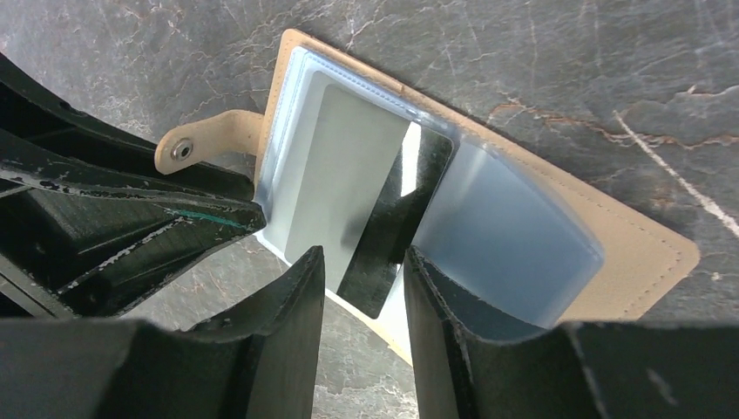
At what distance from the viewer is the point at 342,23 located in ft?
0.47

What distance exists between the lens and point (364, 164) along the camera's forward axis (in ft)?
0.48

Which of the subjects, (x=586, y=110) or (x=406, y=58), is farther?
(x=406, y=58)

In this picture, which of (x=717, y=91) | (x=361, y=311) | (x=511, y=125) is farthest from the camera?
(x=361, y=311)

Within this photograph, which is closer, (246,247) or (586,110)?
(586,110)

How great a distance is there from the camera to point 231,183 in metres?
0.18

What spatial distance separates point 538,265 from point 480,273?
0.02 metres

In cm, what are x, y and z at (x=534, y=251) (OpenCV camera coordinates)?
(5.4, 1.3, 12.2)

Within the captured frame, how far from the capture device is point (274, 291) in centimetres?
9.7

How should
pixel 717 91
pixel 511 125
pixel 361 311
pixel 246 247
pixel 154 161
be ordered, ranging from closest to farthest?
pixel 717 91 < pixel 511 125 < pixel 154 161 < pixel 361 311 < pixel 246 247

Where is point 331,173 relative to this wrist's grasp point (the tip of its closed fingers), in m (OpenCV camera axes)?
(-0.013, -0.032, 0.006)

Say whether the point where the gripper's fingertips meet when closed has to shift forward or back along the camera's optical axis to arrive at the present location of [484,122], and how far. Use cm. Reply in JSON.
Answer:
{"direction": "back", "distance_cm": 2.4}

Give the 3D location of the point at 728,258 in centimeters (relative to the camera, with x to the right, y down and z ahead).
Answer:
(9.8, 1.3, 10.2)

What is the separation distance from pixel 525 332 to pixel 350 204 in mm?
97

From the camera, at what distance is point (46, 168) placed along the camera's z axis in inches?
4.56

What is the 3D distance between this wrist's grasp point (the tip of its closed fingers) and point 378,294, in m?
0.02

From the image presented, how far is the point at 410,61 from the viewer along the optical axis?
5.27 inches

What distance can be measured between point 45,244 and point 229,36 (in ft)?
0.38

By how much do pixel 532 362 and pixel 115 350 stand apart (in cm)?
4.0

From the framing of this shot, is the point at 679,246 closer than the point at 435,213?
Yes

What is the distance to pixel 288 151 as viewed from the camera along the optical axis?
0.546 ft

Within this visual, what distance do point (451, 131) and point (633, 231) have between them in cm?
6.2

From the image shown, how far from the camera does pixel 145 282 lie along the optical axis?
158 mm

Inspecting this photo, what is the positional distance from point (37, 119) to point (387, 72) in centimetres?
12.8

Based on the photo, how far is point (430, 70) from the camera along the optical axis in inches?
5.17

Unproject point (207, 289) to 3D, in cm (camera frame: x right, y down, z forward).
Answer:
(-10.7, 5.2, 25.0)

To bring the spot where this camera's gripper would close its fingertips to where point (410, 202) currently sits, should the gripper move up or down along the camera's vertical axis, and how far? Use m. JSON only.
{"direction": "up", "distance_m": 0.020}
